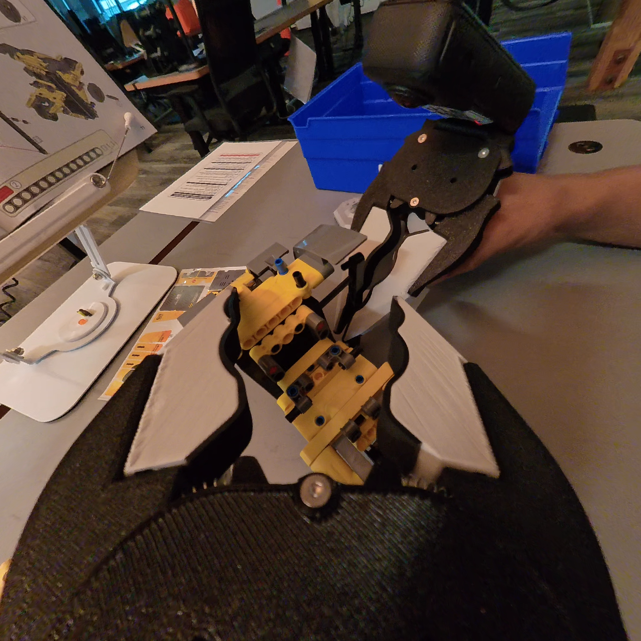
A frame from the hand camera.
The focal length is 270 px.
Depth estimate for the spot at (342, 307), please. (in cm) It's about 20.3 cm away.
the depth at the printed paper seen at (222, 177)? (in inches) Roughly 21.5 in from the viewpoint.
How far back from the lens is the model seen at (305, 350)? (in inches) Maybe 6.2 in.
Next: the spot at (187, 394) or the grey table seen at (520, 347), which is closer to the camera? It's the spot at (187, 394).
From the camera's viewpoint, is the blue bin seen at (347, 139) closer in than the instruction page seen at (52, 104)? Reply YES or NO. NO
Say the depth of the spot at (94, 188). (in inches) Around 9.8 in.
